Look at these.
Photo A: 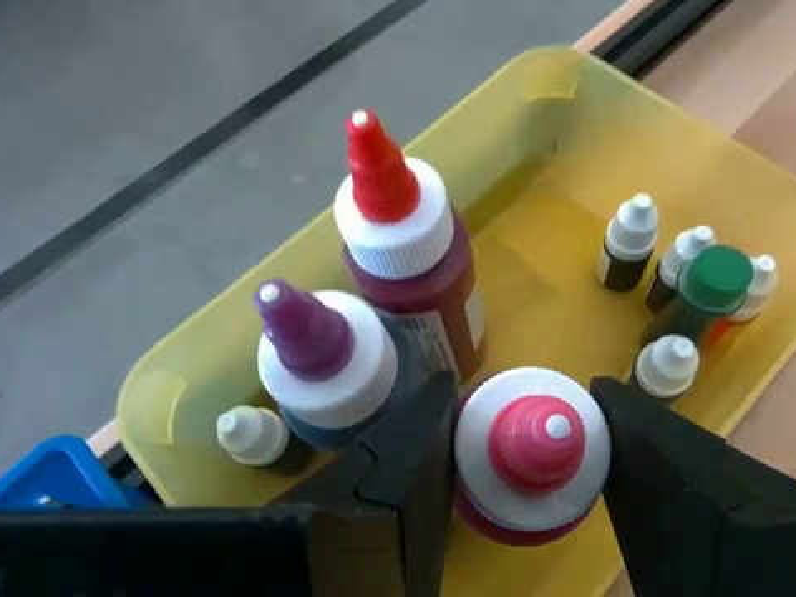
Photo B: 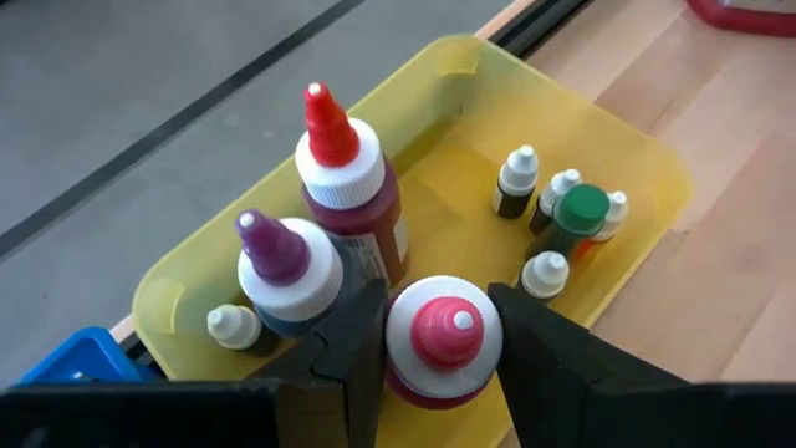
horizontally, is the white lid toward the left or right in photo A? left
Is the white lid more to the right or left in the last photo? left
